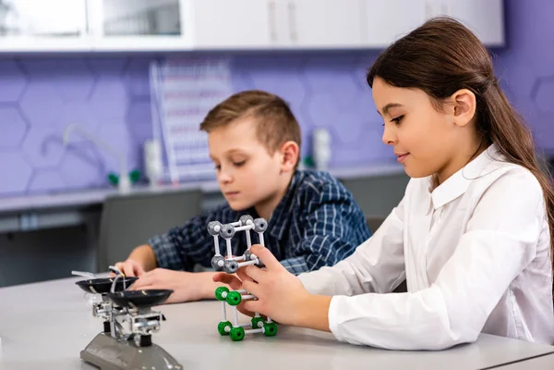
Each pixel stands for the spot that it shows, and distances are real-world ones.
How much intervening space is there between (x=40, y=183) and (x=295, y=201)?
2108mm

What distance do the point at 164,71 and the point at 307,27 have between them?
2.36ft

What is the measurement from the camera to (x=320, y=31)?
406cm

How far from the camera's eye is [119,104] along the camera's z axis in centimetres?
388

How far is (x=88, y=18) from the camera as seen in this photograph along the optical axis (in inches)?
136

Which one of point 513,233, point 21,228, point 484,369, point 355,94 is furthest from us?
point 355,94

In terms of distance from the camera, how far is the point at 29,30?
3.33 m

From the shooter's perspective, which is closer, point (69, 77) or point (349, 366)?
point (349, 366)

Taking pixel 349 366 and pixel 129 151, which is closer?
pixel 349 366

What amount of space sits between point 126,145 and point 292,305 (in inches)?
113

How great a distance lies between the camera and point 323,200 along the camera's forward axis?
180 cm

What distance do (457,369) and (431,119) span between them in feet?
1.49

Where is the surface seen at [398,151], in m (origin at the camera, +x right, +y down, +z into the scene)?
(0.19, -0.05, 1.30)

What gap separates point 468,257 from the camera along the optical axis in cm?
109

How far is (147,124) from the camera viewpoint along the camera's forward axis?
155 inches

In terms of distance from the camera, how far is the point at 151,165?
3.82 meters

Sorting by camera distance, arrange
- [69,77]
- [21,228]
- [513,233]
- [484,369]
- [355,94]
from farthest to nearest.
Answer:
[355,94] → [69,77] → [21,228] → [513,233] → [484,369]

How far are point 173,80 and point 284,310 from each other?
116 inches

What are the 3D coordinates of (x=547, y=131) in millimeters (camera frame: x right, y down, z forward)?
(1473, -290, 4531)

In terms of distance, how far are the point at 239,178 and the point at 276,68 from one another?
96.0 inches

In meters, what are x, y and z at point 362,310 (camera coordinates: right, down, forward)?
(0.11, 0.16, 1.08)

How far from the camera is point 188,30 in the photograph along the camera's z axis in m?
3.71

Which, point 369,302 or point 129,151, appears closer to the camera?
point 369,302
